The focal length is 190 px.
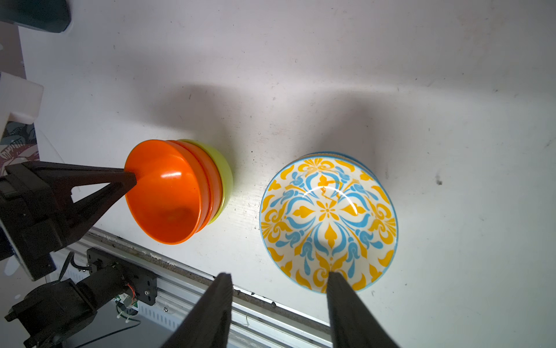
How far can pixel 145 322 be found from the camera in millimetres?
434

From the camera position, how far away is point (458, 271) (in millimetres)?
230

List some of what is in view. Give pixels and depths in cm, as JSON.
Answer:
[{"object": "floral bowl", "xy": [327, 220], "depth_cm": 21.7}, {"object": "lime green bowl", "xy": [224, 168], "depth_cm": 26.8}]

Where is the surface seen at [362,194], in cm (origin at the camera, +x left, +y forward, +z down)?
(-8.1, 18.6, 2.0)

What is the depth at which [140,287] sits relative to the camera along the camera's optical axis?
1.318ft

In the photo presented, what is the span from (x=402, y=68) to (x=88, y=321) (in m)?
0.591

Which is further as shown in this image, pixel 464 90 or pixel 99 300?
pixel 99 300

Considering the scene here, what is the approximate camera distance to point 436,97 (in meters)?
0.206

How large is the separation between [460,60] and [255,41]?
0.226m

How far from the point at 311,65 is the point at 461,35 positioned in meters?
0.147

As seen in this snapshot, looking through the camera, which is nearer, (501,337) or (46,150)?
(501,337)

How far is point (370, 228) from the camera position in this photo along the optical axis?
18.7cm

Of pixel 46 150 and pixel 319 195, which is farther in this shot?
pixel 46 150

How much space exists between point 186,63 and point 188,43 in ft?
0.083

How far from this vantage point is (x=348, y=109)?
23.4 centimetres

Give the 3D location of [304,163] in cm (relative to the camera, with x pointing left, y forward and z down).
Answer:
(-2.3, 17.3, -0.7)

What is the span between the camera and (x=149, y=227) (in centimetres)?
24.6

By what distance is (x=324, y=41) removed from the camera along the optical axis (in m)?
0.228
